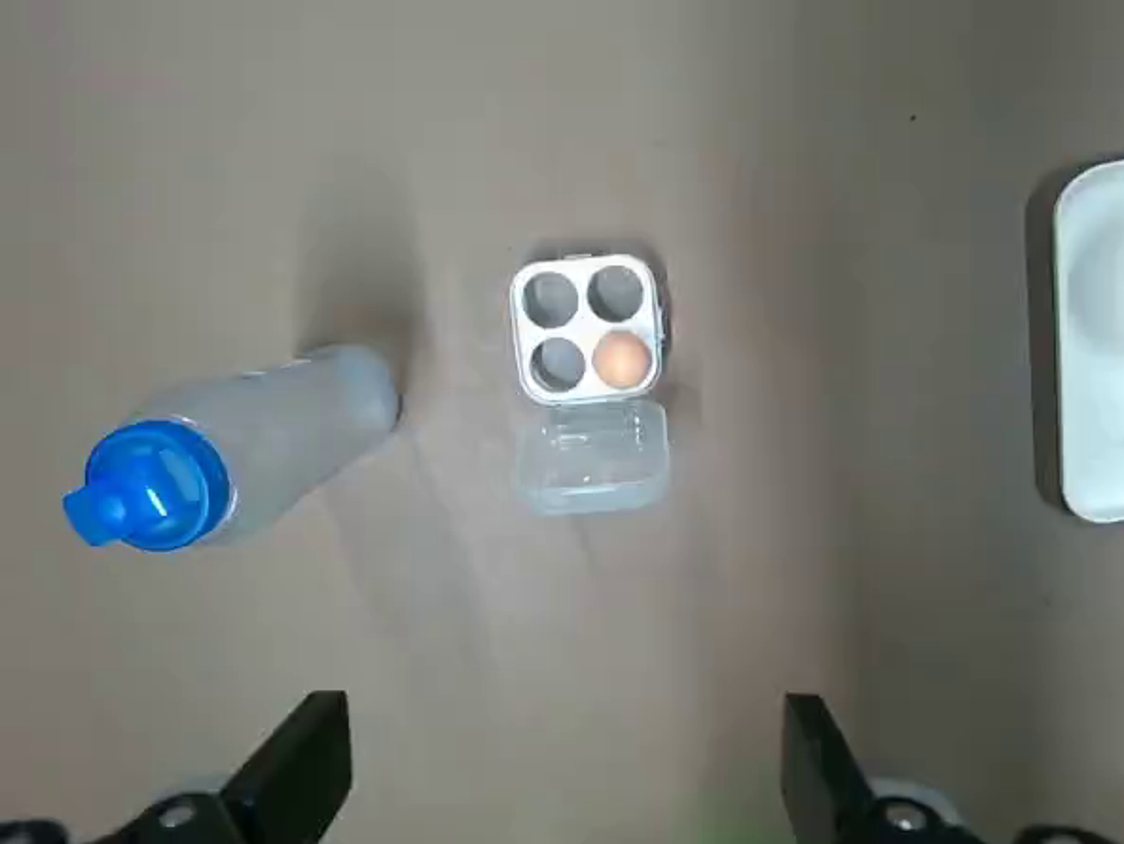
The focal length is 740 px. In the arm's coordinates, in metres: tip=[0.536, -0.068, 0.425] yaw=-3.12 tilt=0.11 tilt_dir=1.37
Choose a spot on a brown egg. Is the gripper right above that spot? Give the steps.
Brown egg: pixel (620, 355)
Spot straight below the gripper: (619, 412)
Offset right in the picture ≈ 0.002 m
Offset up in the picture ≈ 0.043 m
Picture right, in the arm's axes = (cos(yaw), sin(yaw)) = (cos(-3.12), sin(-3.12)) = (-1.000, -0.022)
Picture up, in the arm's axes = (-sin(yaw), cos(yaw)) = (0.022, -1.000)
Move = offset right · picture right + offset up · picture up = 0.002 · (-1.000, -0.022) + 0.043 · (0.022, -1.000) = (-0.001, -0.043) m
Goal = tip + move = (0.536, -0.068) + (-0.001, -0.043) = (0.535, -0.111) m
Length of the move = √((-0.001)² + (-0.043)²) = 0.043 m
Lined up (within 0.02 m)? 0.043 ≥ 0.02, so no
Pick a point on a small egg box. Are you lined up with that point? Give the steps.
Small egg box: pixel (571, 302)
Spot straight below the gripper: (619, 412)
Offset right in the picture ≈ -0.034 m
Offset up in the picture ≈ 0.079 m
Picture right, in the arm's axes = (cos(yaw), sin(yaw)) = (cos(-3.12), sin(-3.12)) = (-1.000, -0.022)
Picture up, in the arm's axes = (-sin(yaw), cos(yaw)) = (0.022, -1.000)
Move = offset right · picture right + offset up · picture up = -0.034 · (-1.000, -0.022) + 0.079 · (0.022, -1.000) = (0.036, -0.078) m
Goal = tip + move = (0.536, -0.068) + (0.036, -0.078) = (0.572, -0.146) m
Length of the move = √(0.036² + (-0.078)²) = 0.086 m
Lined up (within 0.02 m)? 0.086 ≥ 0.02, so no
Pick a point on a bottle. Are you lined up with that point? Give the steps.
Bottle: pixel (217, 456)
Spot straight below the gripper: (619, 412)
Offset right in the picture ≈ -0.192 m
Offset up in the picture ≈ 0.009 m, after correcting for the viewing angle (in raw pixels, the point is below the landing spot)
Picture right, in the arm's axes = (cos(yaw), sin(yaw)) = (cos(-3.12), sin(-3.12)) = (-1.000, -0.022)
Picture up, in the arm's axes = (-sin(yaw), cos(yaw)) = (0.022, -1.000)
Move = offset right · picture right + offset up · picture up = -0.192 · (-1.000, -0.022) + 0.009 · (0.022, -1.000) = (0.192, -0.005) m
Goal = tip + move = (0.536, -0.068) + (0.192, -0.005) = (0.728, -0.073) m
Length of the move = √(0.192² + (-0.005)²) = 0.192 m
Lined up (within 0.02 m)? 0.192 ≥ 0.02, so no
